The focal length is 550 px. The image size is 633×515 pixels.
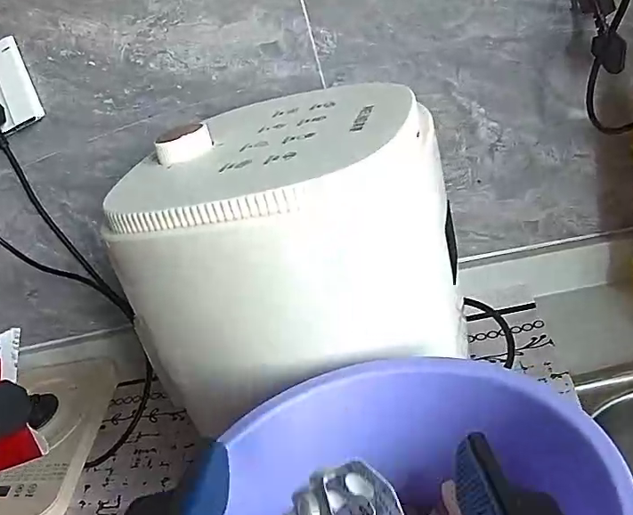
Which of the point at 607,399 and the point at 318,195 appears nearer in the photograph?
the point at 318,195

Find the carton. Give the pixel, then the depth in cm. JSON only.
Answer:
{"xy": [14, 453], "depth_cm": 16.6}

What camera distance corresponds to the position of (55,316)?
588mm

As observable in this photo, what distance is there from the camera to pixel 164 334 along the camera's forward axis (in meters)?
0.318

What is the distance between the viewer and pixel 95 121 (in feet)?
1.554

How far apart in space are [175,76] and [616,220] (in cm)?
44.7

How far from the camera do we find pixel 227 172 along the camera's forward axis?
0.294 m

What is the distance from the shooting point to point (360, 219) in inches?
10.13

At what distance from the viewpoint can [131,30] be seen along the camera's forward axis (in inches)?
16.98

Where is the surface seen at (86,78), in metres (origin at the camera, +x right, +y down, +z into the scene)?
(-0.210, -0.166, 0.453)

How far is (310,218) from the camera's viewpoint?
254mm

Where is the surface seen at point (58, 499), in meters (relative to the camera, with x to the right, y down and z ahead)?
(-0.235, 0.211, 0.418)

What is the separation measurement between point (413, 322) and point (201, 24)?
0.309 metres

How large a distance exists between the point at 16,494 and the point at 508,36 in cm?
61.0

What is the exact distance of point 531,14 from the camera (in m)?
0.410

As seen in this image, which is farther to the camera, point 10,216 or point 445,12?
point 10,216

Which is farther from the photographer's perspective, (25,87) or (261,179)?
(25,87)

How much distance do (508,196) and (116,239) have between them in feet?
1.186
